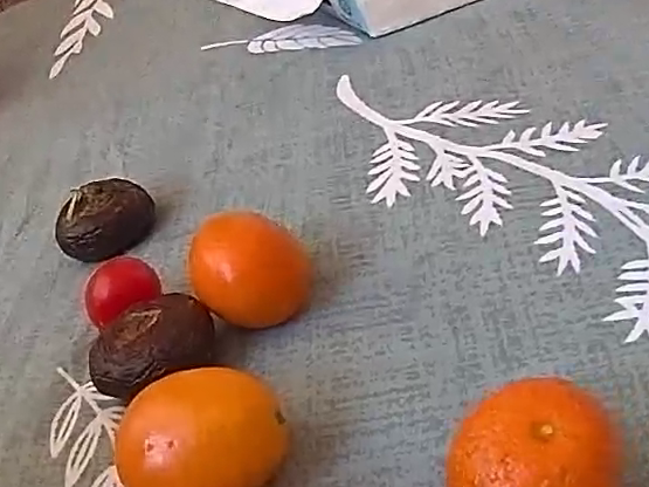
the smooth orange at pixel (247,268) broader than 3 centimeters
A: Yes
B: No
A
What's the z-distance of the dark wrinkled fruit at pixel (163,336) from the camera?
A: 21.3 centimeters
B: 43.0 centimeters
A
